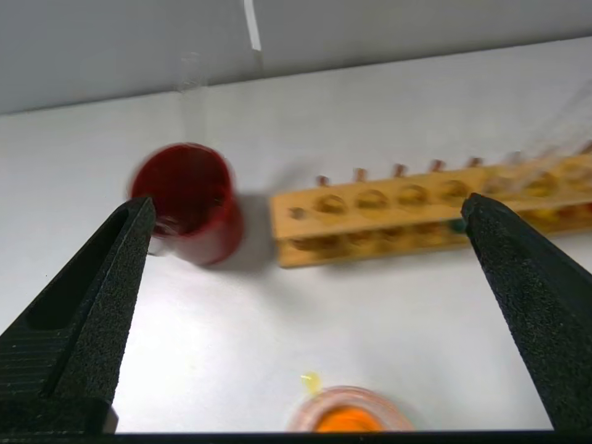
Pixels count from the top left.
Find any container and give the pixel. (348, 423)
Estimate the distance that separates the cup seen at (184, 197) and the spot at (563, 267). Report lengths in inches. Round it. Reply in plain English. A string stretched from the cup seen at (184, 197) to the spot at (563, 267) would measure 12 in.
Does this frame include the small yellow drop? Yep
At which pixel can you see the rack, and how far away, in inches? (413, 203), 11 in
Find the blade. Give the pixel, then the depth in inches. I can't tell, because I don't see any blade.
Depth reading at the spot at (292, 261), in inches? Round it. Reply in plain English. The spot at (292, 261) has a depth from the camera of 14 in.
